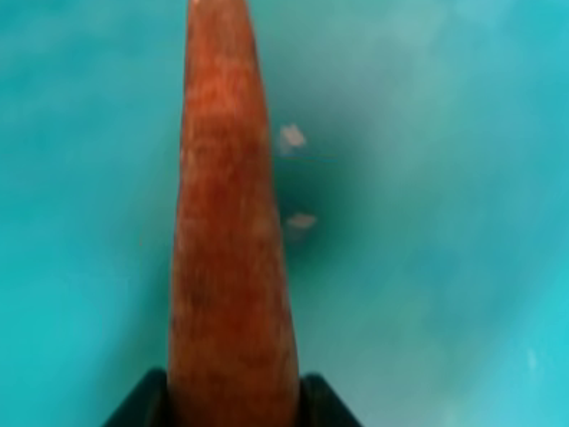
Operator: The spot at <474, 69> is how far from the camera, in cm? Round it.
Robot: 13
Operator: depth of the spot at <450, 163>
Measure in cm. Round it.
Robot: 13
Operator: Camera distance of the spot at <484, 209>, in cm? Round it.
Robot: 13
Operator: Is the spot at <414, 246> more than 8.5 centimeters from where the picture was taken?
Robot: yes
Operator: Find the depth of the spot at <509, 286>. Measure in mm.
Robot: 131
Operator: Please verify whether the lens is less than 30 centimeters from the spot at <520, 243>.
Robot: yes
